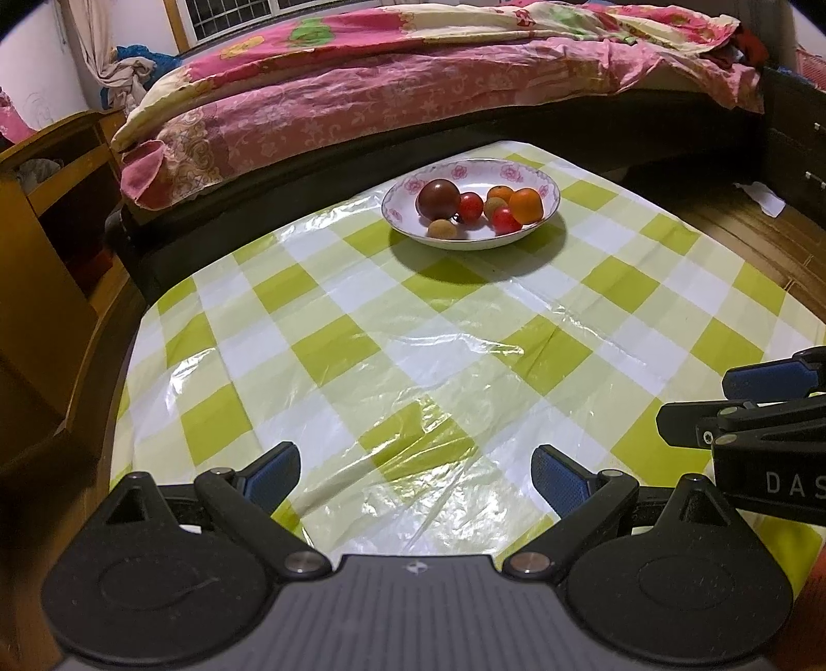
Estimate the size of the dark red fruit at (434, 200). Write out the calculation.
True size ~ 4.0 cm
Endpoints: (416, 200), (460, 200)
Size in the image = 460 - 416 = 44 px
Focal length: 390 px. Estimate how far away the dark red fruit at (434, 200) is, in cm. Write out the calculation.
Depth = focal length * true size / size in the image = 390 * 4.0 / 44 = 35.5 cm
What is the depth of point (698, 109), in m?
0.616
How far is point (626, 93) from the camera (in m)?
0.518
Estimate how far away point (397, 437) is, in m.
0.233
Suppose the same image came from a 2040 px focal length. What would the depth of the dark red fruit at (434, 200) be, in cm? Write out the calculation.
Depth = focal length * true size / size in the image = 2040 * 4.0 / 44 = 185.5 cm
